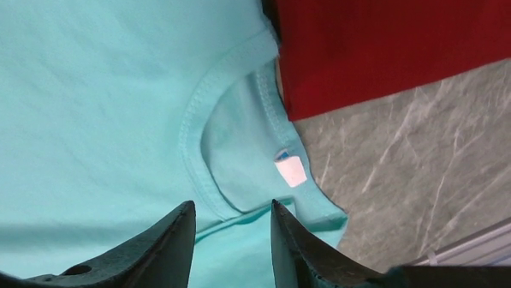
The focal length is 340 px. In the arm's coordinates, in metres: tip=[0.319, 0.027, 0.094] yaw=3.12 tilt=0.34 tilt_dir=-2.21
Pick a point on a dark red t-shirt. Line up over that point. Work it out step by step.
Dark red t-shirt: pixel (369, 31)
Going straight down, the gripper lands at: (210, 126)
Error right in the image ≈ 0.090 m
Error up in the image ≈ 0.058 m
Image right, in the arm's axes = (cos(yaw), sin(yaw)) = (cos(3.12), sin(3.12)) = (-1.000, 0.022)
Image up, in the arm's axes = (-sin(yaw), cos(yaw)) = (-0.022, -1.000)
Move = error right × image right + error up × image up = 0.090 × (-1.000, 0.022) + 0.058 × (-0.022, -1.000) = (-0.091, -0.056) m
Goal = tip + move = (0.319, 0.027) + (-0.091, -0.056) = (0.228, -0.029) m
Distance to move = √((-0.091)² + (-0.056)²) = 0.107 m
Lined up already (within 0.02 m)? 0.107 ≥ 0.02, so no
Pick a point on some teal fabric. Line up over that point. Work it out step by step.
Teal fabric: pixel (121, 99)
Going straight down, the gripper lands at: (210, 126)
Error right in the image ≈ -0.050 m
Error up in the image ≈ 0.023 m
Image right, in the arm's axes = (cos(yaw), sin(yaw)) = (cos(3.12), sin(3.12)) = (-1.000, 0.022)
Image up, in the arm's axes = (-sin(yaw), cos(yaw)) = (-0.022, -1.000)
Move = error right × image right + error up × image up = -0.050 × (-1.000, 0.022) + 0.023 × (-0.022, -1.000) = (0.049, -0.024) m
Goal = tip + move = (0.319, 0.027) + (0.049, -0.024) = (0.368, 0.003) m
Distance to move = √(0.049² + (-0.024)²) = 0.055 m
Lined up already (within 0.02 m)? 0.055 ≥ 0.02, so no
